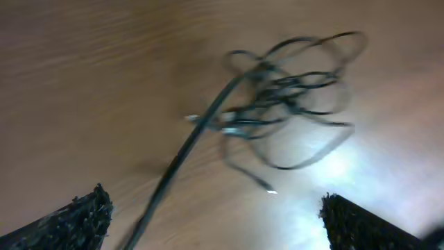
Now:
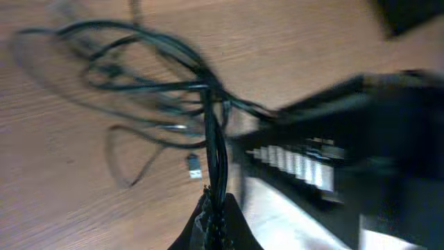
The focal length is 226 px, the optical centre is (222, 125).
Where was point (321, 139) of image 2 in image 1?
moved
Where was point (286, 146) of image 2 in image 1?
moved
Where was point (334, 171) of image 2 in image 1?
moved
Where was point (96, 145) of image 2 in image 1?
[110, 119]
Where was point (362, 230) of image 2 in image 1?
moved
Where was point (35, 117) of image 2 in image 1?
[33, 88]
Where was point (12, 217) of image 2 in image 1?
[22, 206]
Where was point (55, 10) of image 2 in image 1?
out of view
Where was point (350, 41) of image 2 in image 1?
out of view
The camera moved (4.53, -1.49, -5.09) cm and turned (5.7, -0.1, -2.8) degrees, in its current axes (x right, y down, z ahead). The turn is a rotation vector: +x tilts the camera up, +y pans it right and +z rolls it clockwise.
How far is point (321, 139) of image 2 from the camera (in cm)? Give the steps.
In image 1: it moved, so can't triangulate
Depth ≈ 9.2 cm
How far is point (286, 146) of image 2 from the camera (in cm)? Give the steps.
In image 1: it moved, so can't triangulate
Depth ≈ 10.8 cm
